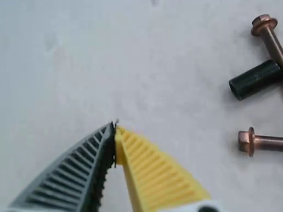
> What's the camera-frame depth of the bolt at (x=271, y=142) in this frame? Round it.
7 in.
